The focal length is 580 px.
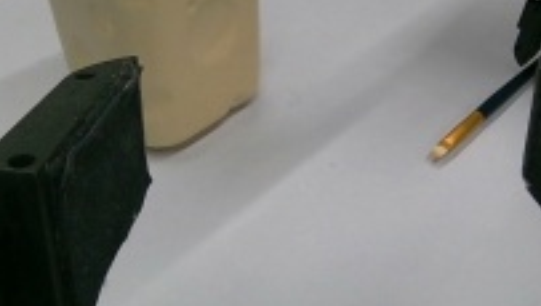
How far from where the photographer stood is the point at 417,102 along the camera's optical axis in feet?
1.06

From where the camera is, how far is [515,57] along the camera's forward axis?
32.4 cm

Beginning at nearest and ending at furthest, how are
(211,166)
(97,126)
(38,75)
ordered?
(97,126), (211,166), (38,75)

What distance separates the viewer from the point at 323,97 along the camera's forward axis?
0.33m

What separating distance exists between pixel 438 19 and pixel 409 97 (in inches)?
3.66

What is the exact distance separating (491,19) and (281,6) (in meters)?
0.15

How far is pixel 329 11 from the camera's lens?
0.40 m

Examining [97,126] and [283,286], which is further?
[283,286]

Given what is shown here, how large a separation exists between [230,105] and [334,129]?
5.7 cm

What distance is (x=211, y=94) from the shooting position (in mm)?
291

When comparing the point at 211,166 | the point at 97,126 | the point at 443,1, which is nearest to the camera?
the point at 97,126

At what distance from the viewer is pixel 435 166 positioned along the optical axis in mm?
288

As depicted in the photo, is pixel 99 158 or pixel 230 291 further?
pixel 230 291

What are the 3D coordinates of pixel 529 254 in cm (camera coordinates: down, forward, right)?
(4.3, 24.8, 11.1)

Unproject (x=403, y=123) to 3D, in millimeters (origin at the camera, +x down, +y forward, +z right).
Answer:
(-16, 312, 73)

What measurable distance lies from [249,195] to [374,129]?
8.0cm

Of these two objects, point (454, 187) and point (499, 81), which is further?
point (499, 81)

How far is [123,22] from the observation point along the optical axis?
0.24 metres

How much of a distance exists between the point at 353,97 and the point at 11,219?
27.2cm

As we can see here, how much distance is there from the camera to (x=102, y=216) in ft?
0.28

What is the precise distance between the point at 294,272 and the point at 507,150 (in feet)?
0.44

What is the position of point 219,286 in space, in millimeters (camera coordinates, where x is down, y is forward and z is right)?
(53, 242, -20)

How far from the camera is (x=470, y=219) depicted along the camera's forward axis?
0.860 ft
